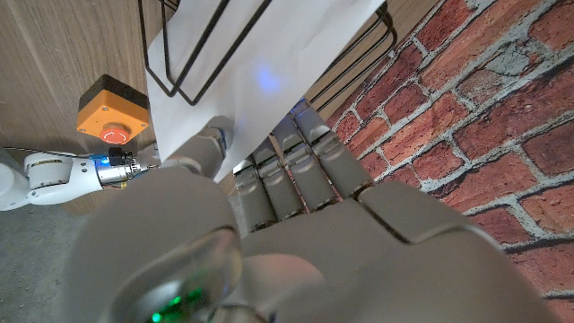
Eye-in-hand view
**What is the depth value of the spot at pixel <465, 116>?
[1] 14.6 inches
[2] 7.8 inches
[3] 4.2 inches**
[1]

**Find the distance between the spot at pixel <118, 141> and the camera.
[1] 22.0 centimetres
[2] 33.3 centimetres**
[2]

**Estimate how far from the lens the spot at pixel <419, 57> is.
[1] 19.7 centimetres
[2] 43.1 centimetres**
[2]

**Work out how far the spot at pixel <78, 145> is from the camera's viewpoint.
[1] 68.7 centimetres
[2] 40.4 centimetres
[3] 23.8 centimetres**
[2]

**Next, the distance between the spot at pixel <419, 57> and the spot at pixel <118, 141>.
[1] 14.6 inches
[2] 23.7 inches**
[2]

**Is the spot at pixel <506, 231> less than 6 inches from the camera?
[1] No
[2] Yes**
[1]

